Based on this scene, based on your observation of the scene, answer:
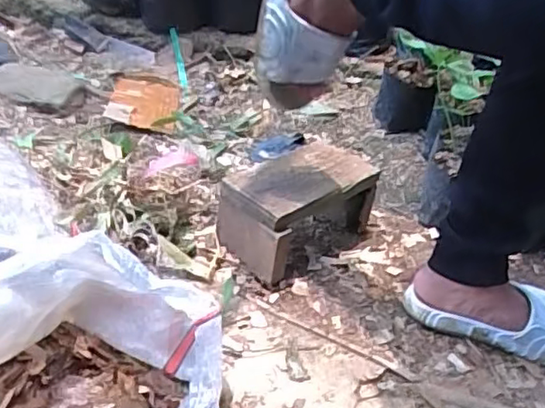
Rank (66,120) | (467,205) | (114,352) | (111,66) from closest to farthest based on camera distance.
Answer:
(114,352)
(467,205)
(66,120)
(111,66)

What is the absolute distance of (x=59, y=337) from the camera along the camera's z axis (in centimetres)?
74.0

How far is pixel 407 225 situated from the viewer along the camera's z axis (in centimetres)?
107.4

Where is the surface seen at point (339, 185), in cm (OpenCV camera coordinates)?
(10.1, -2.7, 92.5)

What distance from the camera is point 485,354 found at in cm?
84.5

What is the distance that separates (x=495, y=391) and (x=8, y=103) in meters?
1.11

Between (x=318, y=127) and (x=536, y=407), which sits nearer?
(x=536, y=407)

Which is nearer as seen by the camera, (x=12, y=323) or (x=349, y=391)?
(x=12, y=323)

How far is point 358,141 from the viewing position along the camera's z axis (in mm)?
1331

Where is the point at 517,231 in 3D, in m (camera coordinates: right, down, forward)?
(0.319, 0.036, 0.795)

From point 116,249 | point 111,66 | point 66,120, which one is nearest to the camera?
point 116,249

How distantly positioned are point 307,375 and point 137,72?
1005mm

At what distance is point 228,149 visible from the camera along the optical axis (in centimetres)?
125.5

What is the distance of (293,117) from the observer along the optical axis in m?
1.37

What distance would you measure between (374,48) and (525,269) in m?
0.70

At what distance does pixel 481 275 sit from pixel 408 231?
240 mm

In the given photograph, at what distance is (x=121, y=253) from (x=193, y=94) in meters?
0.85

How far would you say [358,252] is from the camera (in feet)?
3.27

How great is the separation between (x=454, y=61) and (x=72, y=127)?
30.32 inches

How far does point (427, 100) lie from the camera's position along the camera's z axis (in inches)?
51.75

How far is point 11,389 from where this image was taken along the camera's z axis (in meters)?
0.68

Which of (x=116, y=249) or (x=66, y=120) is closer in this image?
(x=116, y=249)

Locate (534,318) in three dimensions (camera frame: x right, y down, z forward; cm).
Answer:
(35.6, 15.6, 82.7)
